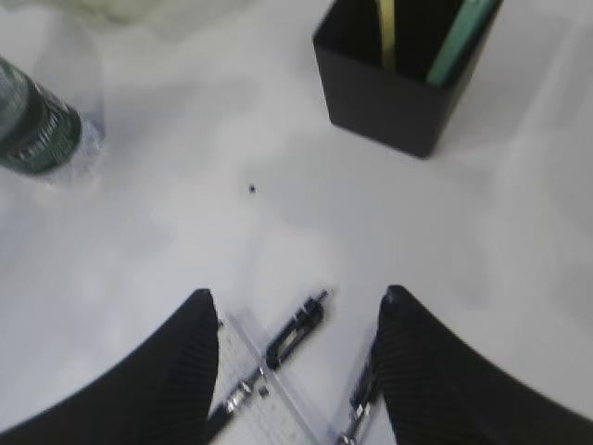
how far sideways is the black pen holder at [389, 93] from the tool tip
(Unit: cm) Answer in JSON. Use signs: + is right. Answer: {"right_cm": 5.1}
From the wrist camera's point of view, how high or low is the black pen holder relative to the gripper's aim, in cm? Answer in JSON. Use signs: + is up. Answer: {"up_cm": 3.0}
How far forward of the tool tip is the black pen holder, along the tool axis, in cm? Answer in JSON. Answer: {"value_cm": 13.1}
